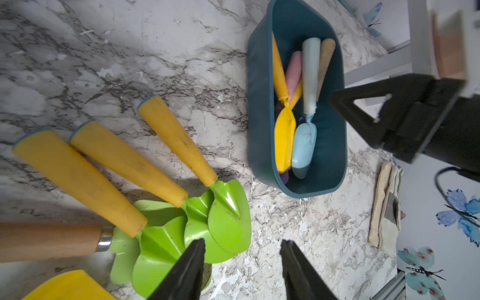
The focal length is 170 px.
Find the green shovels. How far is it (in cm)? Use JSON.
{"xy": [223, 218], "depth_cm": 18.9}
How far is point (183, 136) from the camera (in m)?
0.17
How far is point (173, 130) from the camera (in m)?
0.17
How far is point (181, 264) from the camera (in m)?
0.07
